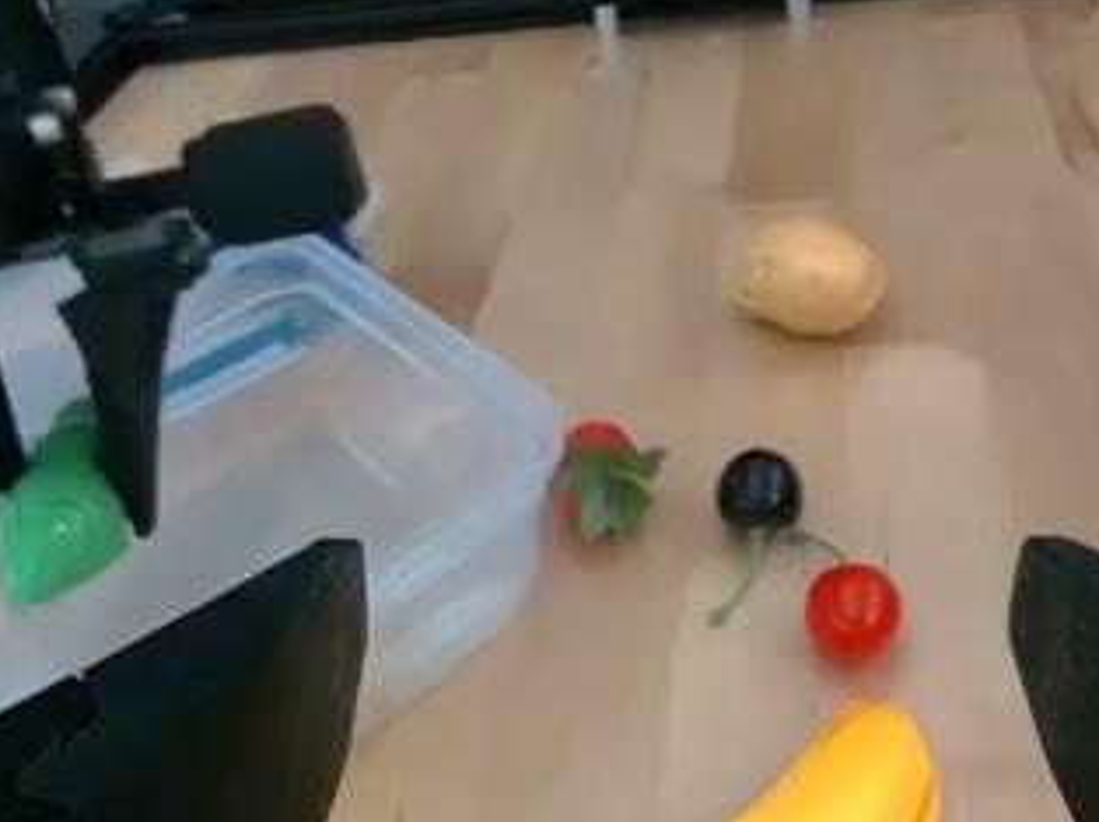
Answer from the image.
Operator: From this vantage point, how far off is the red cherry tomato at pixel (852, 606)?
[1] 0.479 meters [2] 0.295 meters
Robot: [2]
Operator: I'm wondering whether the red cherry tomato at pixel (852, 606) is less wide than 0.05 meters.
[1] No [2] Yes
Robot: [2]
